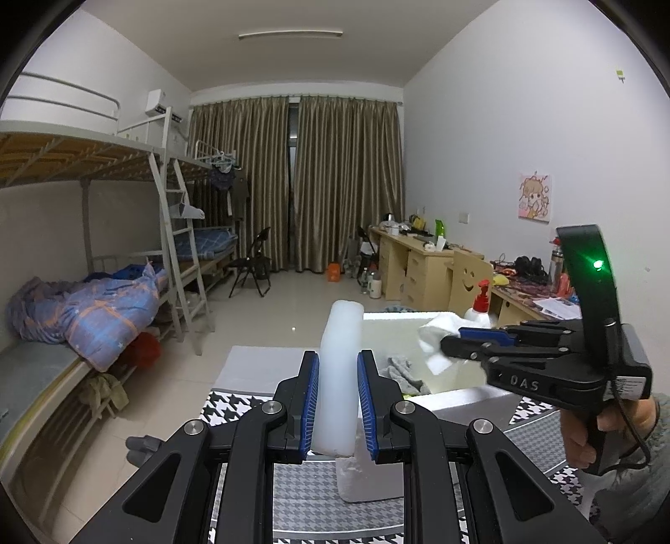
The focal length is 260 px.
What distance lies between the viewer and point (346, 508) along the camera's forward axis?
21.0cm

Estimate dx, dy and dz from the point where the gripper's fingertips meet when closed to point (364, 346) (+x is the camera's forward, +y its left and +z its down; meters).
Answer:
(0.191, -0.035, 0.035)

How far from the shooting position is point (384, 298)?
2.90 m

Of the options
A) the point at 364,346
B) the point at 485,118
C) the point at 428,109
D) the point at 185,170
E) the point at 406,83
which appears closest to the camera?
the point at 364,346

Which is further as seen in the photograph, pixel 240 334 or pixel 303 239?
pixel 303 239

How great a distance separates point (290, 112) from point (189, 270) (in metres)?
2.98

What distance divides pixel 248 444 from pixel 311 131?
3.95m

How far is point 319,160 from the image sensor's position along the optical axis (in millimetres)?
3354

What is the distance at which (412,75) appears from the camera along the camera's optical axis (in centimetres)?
265.7

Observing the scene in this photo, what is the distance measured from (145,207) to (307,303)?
7.649 feet

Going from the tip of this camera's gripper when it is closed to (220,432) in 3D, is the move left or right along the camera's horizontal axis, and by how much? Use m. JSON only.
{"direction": "left", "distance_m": 0.039}

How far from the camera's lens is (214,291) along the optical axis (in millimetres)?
2902

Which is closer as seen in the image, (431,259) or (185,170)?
(431,259)

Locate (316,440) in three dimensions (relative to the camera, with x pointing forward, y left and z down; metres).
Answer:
(0.099, 0.009, 0.065)

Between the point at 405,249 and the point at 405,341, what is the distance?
2330 mm

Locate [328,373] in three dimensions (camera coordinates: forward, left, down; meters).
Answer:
(0.120, 0.004, 0.039)

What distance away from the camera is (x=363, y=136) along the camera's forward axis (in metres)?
3.31

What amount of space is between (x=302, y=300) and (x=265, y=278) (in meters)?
0.84

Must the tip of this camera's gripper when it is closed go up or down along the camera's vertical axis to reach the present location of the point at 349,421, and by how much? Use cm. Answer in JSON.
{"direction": "down", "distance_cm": 2.4}

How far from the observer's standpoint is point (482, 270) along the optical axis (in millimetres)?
1092

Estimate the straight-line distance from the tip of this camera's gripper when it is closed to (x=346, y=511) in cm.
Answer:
22.0

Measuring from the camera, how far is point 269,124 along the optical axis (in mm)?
3101

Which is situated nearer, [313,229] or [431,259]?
[431,259]

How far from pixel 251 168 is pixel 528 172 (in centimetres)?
339.9

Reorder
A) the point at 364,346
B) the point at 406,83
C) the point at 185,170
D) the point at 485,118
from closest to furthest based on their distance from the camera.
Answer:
the point at 364,346
the point at 485,118
the point at 185,170
the point at 406,83

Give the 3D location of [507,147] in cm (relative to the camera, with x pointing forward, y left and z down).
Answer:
(138.4, -127.0, -107.8)

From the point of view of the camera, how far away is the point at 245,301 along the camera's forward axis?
106.08 inches
